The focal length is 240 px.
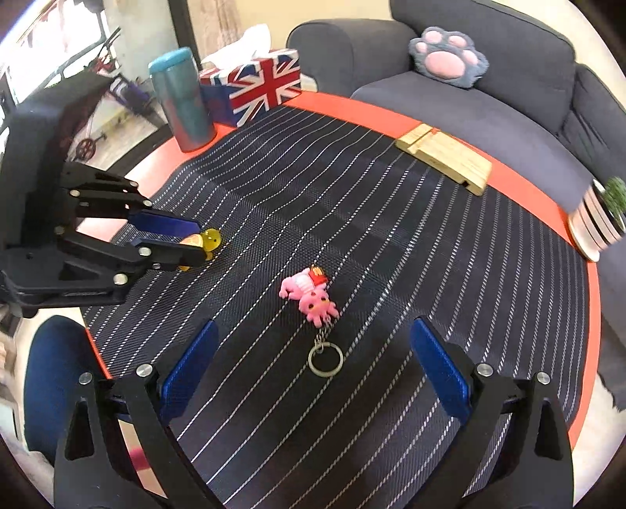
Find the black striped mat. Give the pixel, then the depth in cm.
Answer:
(391, 243), 20.6 cm

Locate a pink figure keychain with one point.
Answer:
(309,295)

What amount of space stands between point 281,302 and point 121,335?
0.165 metres

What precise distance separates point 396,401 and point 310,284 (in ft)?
0.351

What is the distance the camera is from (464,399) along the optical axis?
56 mm

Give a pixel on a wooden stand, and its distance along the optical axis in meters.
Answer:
(444,157), 0.252 meters

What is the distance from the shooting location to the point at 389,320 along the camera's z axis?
16.9 cm

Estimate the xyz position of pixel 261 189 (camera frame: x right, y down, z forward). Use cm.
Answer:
(-5.5, -6.8, 24.8)

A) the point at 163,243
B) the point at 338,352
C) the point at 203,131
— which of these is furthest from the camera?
the point at 203,131

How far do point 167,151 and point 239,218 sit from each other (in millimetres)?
239

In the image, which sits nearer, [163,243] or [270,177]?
[163,243]

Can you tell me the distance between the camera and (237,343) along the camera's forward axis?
0.168m

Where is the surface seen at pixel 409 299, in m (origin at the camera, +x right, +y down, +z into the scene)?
(0.076, 0.036, 0.176)

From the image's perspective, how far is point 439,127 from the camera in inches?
16.09

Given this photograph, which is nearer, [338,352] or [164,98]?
[338,352]

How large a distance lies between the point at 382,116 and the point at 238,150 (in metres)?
0.233

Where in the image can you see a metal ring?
(325, 359)

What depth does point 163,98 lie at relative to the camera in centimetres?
23.3

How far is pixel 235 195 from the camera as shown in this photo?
24.0 centimetres

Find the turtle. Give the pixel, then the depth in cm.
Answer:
(209, 240), 17.2 cm

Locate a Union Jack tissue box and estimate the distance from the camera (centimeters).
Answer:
[254,84], 30.1 centimeters

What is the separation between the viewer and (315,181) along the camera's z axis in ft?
0.829

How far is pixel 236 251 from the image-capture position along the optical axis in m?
0.210
